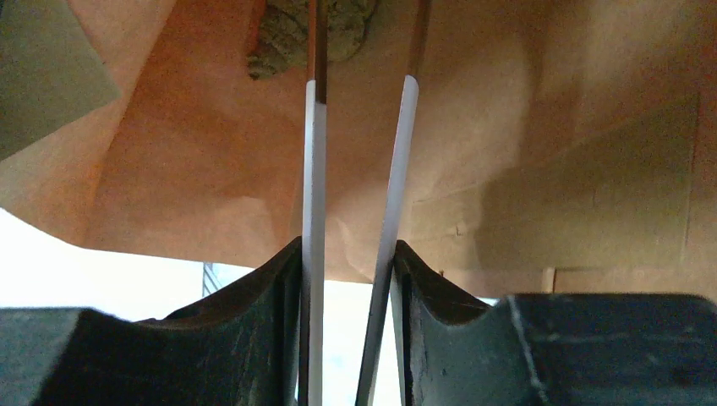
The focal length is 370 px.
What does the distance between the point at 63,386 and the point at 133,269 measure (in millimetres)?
635

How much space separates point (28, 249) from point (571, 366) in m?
0.64

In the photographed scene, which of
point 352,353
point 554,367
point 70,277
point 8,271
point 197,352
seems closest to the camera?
point 554,367

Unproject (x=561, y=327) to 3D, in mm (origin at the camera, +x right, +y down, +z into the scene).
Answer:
(18, 11, 32)

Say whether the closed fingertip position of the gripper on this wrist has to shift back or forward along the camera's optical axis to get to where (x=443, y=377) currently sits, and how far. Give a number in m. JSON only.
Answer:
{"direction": "back", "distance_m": 0.092}

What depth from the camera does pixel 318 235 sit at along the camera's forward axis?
0.13 m

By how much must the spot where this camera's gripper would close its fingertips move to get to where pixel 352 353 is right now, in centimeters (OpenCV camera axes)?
(-0.6, 11.8, 18.0)

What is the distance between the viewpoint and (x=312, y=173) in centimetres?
13.0

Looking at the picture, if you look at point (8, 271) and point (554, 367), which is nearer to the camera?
point (554, 367)

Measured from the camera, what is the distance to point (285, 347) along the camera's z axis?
0.10 m

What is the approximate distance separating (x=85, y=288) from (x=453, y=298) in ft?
2.06

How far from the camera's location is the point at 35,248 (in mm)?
477

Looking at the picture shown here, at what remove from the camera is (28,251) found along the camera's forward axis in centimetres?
47.2

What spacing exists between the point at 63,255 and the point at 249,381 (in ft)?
1.90

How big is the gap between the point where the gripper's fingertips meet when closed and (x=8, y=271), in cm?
55.7

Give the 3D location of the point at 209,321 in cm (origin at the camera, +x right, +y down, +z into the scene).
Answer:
(-2.8, 2.2, 6.5)

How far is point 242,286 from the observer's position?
0.311 feet

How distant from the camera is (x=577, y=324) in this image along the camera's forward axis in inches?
1.28

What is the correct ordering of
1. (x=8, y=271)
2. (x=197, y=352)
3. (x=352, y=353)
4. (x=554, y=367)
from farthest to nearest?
1. (x=8, y=271)
2. (x=352, y=353)
3. (x=197, y=352)
4. (x=554, y=367)

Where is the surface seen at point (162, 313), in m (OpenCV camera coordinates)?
(-0.349, 0.193, 0.627)

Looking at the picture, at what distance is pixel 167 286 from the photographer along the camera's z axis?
0.61 m

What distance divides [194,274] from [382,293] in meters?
0.61

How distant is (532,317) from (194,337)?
0.04m

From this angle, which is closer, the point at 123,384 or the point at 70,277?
the point at 123,384

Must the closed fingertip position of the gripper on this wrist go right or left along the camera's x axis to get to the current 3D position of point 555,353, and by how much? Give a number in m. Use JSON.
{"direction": "right", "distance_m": 0.022}

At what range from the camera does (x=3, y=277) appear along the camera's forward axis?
1.526 feet

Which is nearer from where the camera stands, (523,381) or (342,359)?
(523,381)
